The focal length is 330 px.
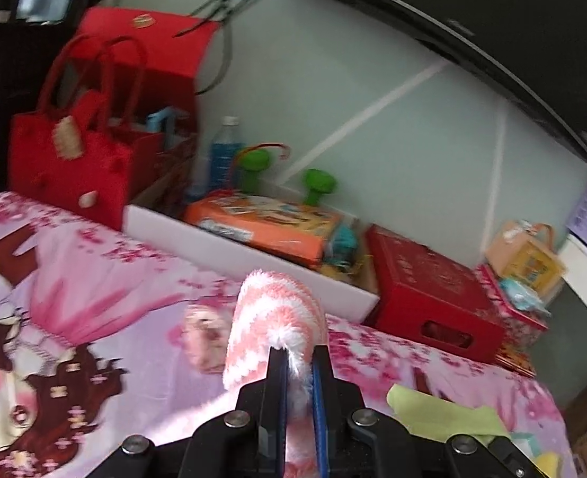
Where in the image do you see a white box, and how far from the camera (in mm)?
(240, 251), 465 mm

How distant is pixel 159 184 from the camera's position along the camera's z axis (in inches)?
22.16

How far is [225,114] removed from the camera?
0.678 m

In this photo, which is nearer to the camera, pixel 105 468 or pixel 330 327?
pixel 105 468

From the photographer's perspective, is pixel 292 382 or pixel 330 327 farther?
pixel 330 327

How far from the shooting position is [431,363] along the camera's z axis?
0.453 m

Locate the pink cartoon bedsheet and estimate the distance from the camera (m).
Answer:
(30, 331), 0.239 m

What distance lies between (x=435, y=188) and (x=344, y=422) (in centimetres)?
75.3

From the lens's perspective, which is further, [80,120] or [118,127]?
[118,127]

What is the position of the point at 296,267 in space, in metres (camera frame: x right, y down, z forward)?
(0.004, 0.041, 0.474)

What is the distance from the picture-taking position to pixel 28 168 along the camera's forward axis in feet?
1.399

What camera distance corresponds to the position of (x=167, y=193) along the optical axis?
0.606m

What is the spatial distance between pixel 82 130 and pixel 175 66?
19.5 centimetres

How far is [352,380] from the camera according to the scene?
0.372m

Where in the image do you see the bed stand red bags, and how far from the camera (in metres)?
(79, 156), 0.427 metres

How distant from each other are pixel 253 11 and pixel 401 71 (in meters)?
0.340

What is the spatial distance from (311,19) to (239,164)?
0.355 m

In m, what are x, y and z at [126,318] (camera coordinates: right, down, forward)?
(-0.184, 0.083, 0.318)

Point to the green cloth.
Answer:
[444, 416]

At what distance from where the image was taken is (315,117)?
2.222ft

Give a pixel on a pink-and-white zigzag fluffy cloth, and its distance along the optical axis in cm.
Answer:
(276,315), 12.7 cm

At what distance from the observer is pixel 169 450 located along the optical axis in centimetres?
6.4
